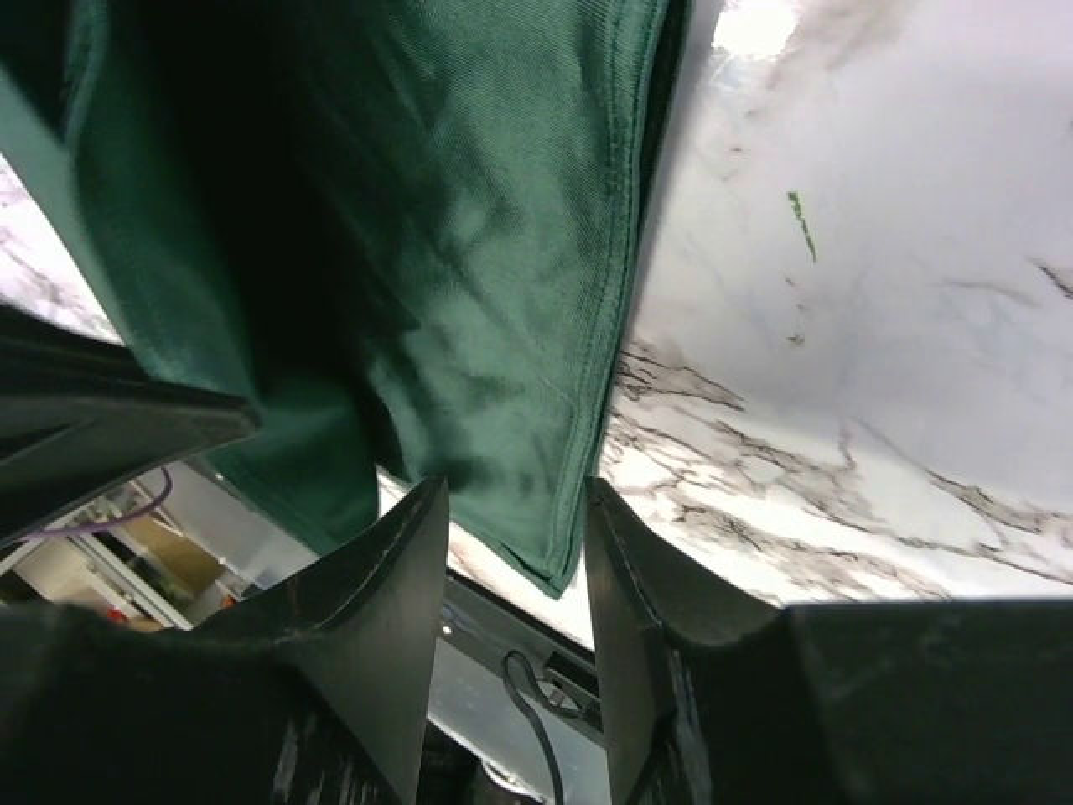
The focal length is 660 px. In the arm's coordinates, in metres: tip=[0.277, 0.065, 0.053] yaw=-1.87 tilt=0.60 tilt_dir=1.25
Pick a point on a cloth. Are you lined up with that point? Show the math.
Cloth: at (352, 217)
Spot straight below the gripper: (601, 387)
Offset right in the picture ≈ -0.081 m
Offset up in the picture ≈ 0.022 m
Picture right, in the arm's axes = (cos(yaw), sin(yaw)) = (cos(-1.87), sin(-1.87)) = (-0.295, -0.956)
Picture up, in the arm's axes = (-sin(yaw), cos(yaw)) = (0.956, -0.295)
Move = offset right × picture right + offset up × picture up = -0.081 × (-0.295, -0.956) + 0.022 × (0.956, -0.295) = (0.045, 0.071) m
Goal = tip + move = (0.277, 0.065) + (0.045, 0.071) = (0.322, 0.136) m
Distance to move = √(0.045² + 0.071²) = 0.084 m
Lined up (within 0.02 m)? 0.084 ≥ 0.02, so no
